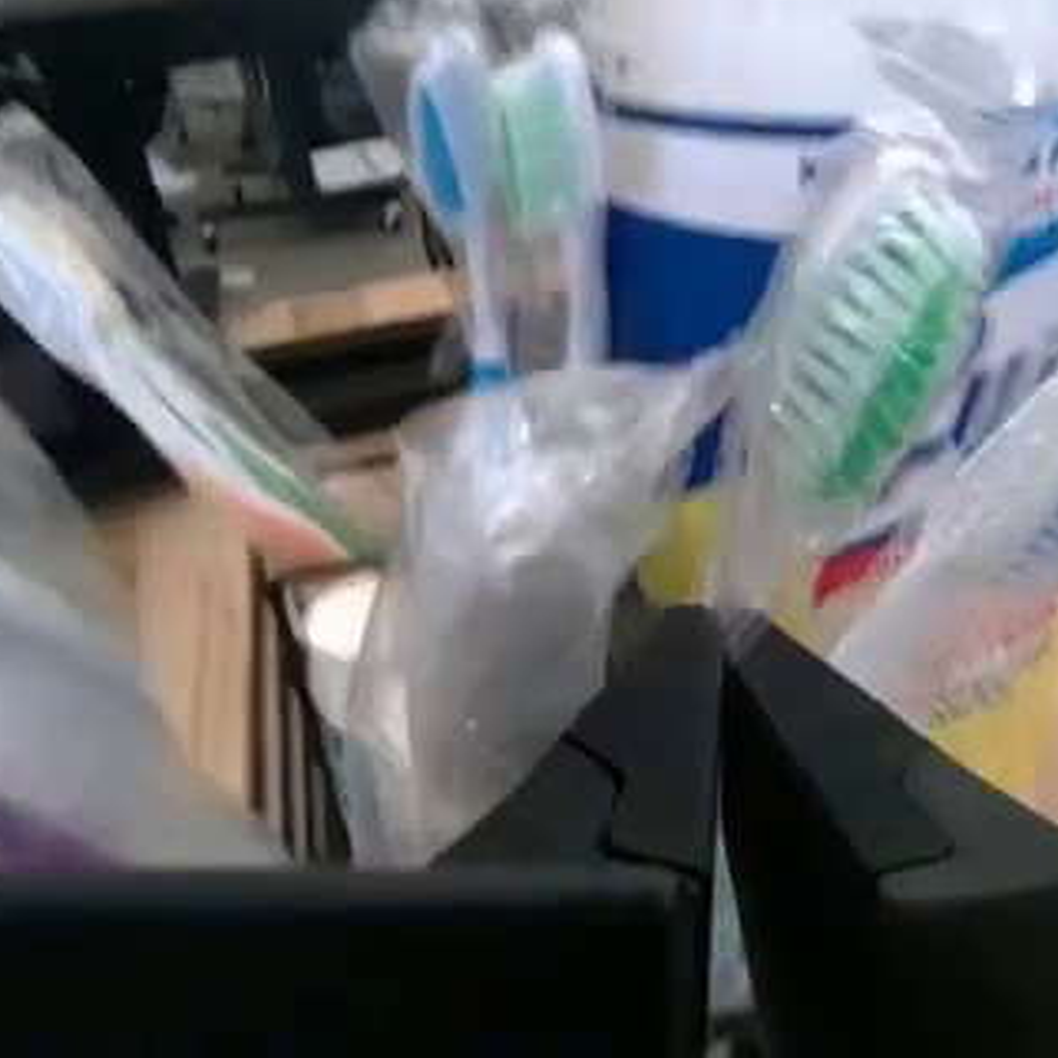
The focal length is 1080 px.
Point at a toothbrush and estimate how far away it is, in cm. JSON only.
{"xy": [540, 84], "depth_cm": 16.8}
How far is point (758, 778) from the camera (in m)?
0.083
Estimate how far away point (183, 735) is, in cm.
31.7
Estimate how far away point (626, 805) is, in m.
0.065
